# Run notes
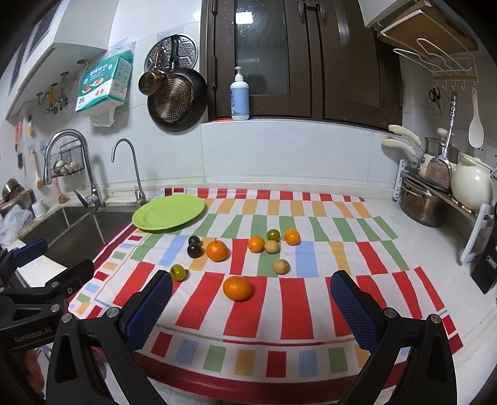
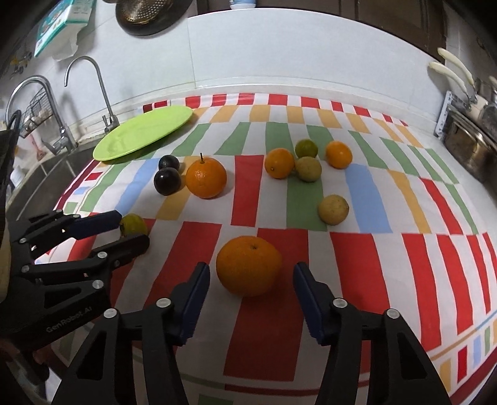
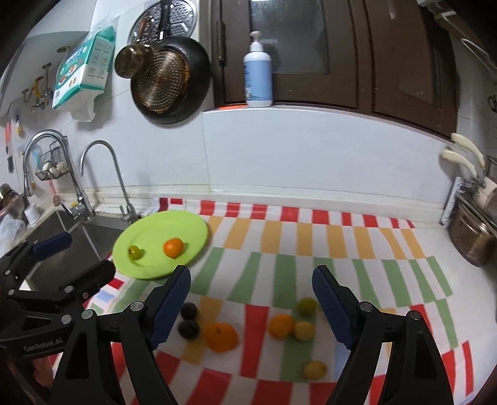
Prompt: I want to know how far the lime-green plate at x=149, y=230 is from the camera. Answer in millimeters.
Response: ~412 millimeters

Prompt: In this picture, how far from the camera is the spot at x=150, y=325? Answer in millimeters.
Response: ~60 millimeters

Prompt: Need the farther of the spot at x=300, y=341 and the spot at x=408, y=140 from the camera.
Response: the spot at x=408, y=140

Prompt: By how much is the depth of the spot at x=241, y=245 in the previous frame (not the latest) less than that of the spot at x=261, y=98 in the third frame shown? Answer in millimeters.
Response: 245 millimeters

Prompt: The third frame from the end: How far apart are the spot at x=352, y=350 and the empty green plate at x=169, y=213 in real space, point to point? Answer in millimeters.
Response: ~545 millimeters

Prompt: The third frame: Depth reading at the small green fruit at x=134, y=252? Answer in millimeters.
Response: ~324 millimeters

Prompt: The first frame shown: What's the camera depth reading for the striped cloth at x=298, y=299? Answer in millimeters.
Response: ~265 millimeters

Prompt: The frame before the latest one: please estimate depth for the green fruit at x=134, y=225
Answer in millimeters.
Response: ~142 millimeters

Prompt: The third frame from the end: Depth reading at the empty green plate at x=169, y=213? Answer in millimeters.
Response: ~528 millimeters

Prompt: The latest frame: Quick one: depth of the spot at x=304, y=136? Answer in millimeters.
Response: ~381 millimeters

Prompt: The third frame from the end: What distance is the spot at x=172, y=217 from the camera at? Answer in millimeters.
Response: ~504 millimeters

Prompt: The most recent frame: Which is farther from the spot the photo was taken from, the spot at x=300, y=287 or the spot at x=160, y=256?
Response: the spot at x=160, y=256

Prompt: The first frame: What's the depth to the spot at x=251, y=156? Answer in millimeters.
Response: ~606 millimeters

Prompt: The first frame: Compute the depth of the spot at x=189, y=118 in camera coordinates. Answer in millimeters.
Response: ~531 millimeters

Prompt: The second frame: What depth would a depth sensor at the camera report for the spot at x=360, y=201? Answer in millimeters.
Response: ~176 millimeters

